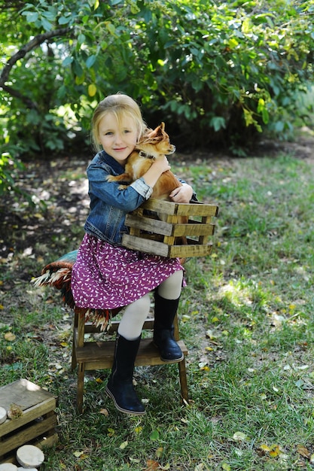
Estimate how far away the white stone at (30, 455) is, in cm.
202.9
